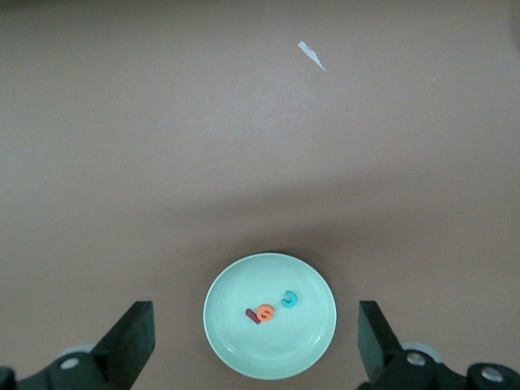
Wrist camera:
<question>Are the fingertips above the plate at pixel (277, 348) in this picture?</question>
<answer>yes</answer>
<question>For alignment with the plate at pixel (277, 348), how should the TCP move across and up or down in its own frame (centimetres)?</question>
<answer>1 centimetre to the right, then 24 centimetres down</answer>
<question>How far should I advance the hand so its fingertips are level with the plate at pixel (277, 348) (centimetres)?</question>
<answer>36 centimetres</answer>
